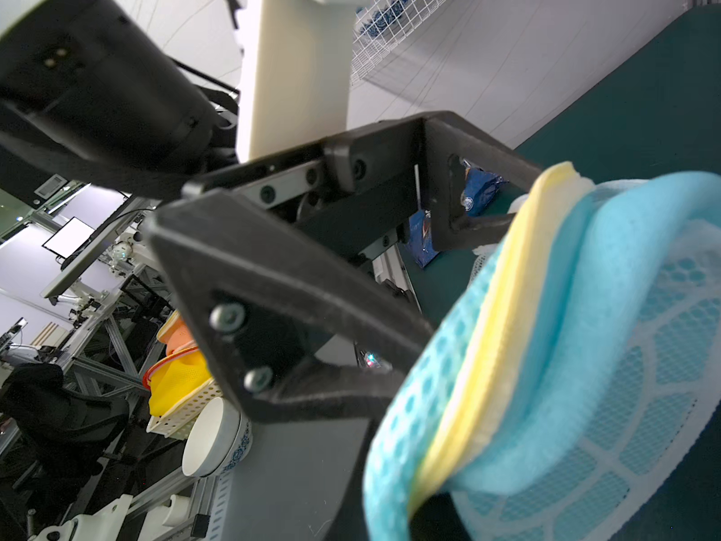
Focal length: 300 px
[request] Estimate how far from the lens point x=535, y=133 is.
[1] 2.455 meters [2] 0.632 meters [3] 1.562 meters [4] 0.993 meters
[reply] [2]
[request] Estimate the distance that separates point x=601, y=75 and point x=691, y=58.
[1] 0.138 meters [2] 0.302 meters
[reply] [1]
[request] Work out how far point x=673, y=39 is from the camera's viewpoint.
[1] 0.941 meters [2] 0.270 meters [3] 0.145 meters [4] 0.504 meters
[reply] [4]
